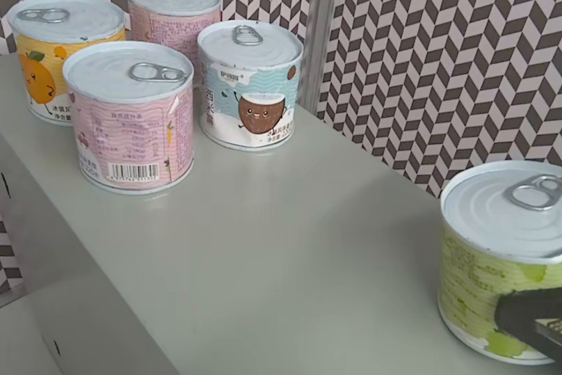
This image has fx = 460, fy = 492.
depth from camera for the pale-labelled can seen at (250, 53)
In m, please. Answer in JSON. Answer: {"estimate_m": 0.327}
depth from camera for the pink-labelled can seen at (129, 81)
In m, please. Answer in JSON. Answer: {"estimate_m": 0.275}
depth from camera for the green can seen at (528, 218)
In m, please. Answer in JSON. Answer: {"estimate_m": 0.217}
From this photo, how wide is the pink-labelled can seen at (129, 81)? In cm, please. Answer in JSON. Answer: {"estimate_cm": 7.0}
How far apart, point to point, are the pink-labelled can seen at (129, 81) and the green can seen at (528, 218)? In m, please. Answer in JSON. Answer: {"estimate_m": 0.224}
